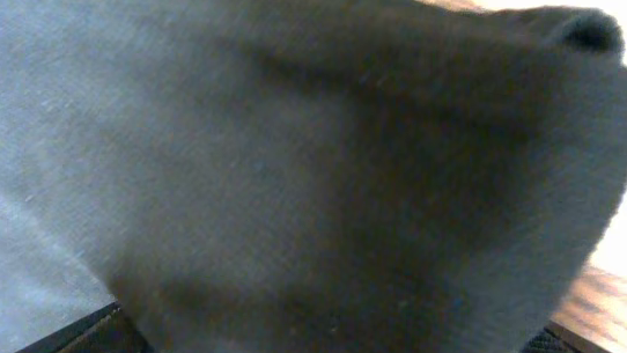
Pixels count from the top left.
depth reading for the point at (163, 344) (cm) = 9.4
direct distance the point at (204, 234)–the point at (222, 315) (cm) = 2.0
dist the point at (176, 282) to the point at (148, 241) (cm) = 1.3
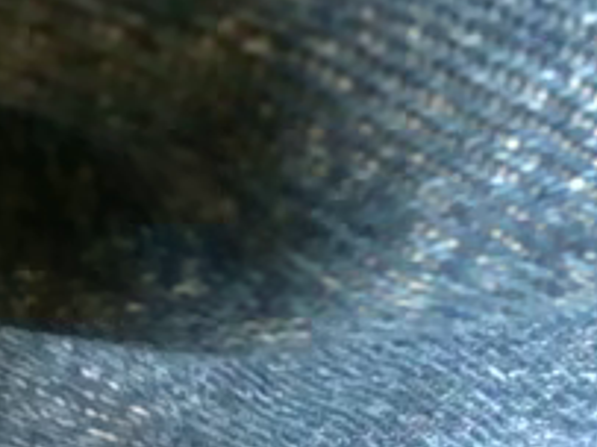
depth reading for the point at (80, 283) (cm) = 7.2
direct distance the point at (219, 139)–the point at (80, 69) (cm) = 1.1
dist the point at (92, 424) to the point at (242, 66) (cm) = 3.4
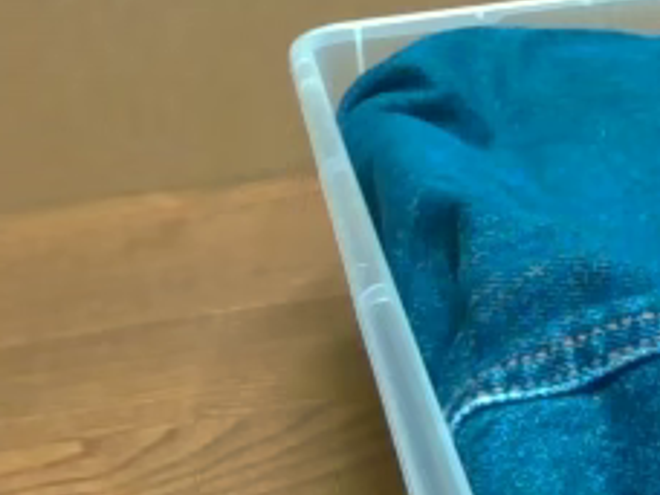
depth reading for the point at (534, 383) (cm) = 17.7
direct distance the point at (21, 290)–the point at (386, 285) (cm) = 35.6
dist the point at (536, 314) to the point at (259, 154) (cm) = 44.9
